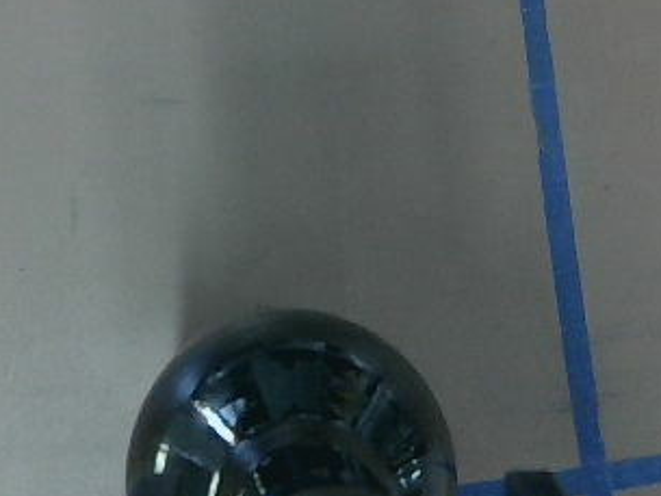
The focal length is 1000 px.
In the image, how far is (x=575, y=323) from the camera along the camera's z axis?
38.7 cm

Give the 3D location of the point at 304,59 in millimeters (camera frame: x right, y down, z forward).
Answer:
(-10, -72, 378)

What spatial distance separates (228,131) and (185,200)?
0.101 feet

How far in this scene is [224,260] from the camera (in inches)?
14.65

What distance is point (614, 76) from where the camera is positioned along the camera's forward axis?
392mm

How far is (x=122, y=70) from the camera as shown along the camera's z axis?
37.0 cm

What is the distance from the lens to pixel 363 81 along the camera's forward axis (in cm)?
38.0

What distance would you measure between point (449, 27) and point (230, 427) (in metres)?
0.223

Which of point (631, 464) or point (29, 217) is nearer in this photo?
point (29, 217)

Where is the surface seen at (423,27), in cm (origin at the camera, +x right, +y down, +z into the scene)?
(3.6, -8.5, 38.4)

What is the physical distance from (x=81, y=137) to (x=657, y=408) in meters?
0.238

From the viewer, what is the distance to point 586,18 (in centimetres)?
39.2

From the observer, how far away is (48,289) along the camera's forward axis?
0.364 metres

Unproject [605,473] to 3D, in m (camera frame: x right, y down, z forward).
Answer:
(0.101, 0.083, 0.387)

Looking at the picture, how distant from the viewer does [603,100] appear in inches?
15.41

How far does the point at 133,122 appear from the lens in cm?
37.0

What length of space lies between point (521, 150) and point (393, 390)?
184 mm

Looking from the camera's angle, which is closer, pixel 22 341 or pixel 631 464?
pixel 22 341

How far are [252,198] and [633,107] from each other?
15.1cm

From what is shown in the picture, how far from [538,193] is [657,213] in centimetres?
4.7
